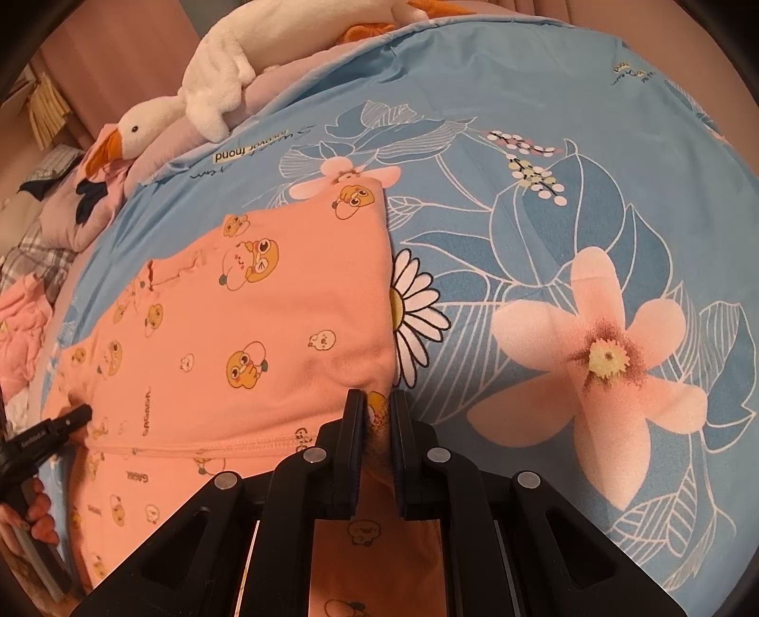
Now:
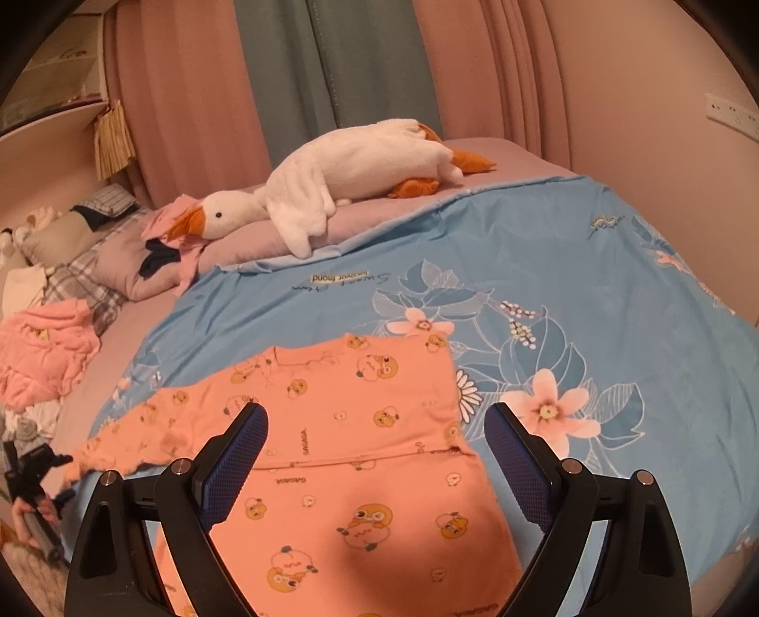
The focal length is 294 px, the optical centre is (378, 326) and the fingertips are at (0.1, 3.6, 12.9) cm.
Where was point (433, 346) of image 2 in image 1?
[346, 206]
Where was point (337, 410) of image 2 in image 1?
[185, 352]
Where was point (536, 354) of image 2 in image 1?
[570, 216]
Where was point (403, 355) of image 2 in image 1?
[292, 232]
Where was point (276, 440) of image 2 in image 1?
[126, 408]
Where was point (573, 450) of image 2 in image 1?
[658, 459]
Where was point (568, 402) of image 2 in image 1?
[648, 335]
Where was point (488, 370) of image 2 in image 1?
[466, 249]
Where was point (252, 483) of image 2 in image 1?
[109, 473]
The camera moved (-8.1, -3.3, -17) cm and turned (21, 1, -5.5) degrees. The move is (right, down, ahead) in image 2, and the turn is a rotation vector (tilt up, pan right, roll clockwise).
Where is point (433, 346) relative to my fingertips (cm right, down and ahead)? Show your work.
In image 1: (346, 206)
Lens distortion: small
Without the rotation = (346, 206) rotated by (-21, -1, 5.5) degrees = (349, 317)
Disparity in x = 349 - 433 = -84 px
Pixels from centre = 349 - 378 = -29 px
Depth = (focal length × move right - pixels from centre × move ahead) / disparity = (294 × (-8.1) - (-29) × (-17)) / (-84) = (-2381.4 - 493) / (-84) = -2874.4 / (-84) = 34.2 cm
Right of the camera = (x - centre x) × depth / focal length = (433 - 378) × 34.2 / 294 = 6.4 cm
Down from the camera = (y - centre y) × depth / focal length = (346 - 326) × 34.2 / 294 = 2.3 cm
Offset = (right, down, depth) - fingertips = (6.4, 2.3, 34.2) - (0.1, 3.6, 12.9) = (6.3, -1.3, 21.3) cm
Between the fingers? no
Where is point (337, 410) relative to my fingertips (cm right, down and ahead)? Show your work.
In image 1: (185, 352)
Lens distortion: too large to triangulate
Depth by eye ≈ 30.8 cm
Right of the camera ≈ -4.5 cm
Down from the camera ≈ 9.1 cm
Offset = (right, down, depth) - fingertips = (-4.5, 9.1, 30.8) - (0.1, 3.6, 12.9) = (-4.6, 5.5, 17.9) cm
Between the fingers? no
